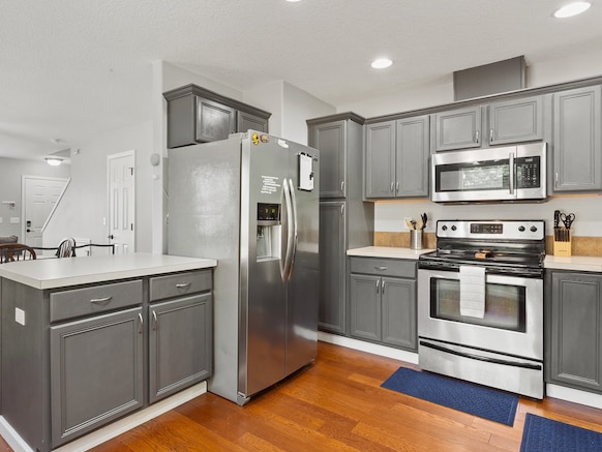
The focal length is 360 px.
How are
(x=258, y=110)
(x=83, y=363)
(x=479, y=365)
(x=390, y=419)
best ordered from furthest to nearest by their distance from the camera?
(x=258, y=110), (x=479, y=365), (x=390, y=419), (x=83, y=363)

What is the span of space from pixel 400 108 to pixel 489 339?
2.47 meters

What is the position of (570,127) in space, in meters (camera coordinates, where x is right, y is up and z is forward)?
(2.04, 0.75, 2.79)

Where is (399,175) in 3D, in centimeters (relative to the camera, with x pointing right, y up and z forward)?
(96, 50, 355)

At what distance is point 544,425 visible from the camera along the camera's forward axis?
2.26 metres

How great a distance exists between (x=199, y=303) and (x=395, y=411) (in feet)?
4.94

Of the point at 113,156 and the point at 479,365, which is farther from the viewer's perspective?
the point at 113,156

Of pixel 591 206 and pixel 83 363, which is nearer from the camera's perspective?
pixel 83 363

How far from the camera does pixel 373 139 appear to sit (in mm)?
3686

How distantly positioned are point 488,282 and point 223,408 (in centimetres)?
212

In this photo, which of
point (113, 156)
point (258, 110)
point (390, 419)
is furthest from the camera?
point (113, 156)

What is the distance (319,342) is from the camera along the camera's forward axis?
3.73 metres

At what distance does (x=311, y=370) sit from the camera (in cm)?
304

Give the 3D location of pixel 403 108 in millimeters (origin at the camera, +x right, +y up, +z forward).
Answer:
(1111, 1279, 3916)

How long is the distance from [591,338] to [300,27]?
291 centimetres

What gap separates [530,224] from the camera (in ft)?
10.2

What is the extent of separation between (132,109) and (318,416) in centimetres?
421

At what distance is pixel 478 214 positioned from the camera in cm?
343

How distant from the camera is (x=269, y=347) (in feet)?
8.45

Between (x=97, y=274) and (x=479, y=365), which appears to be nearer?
(x=97, y=274)

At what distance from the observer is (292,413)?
2360 millimetres

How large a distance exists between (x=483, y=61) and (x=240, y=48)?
6.86 ft

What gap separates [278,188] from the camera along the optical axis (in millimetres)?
2631
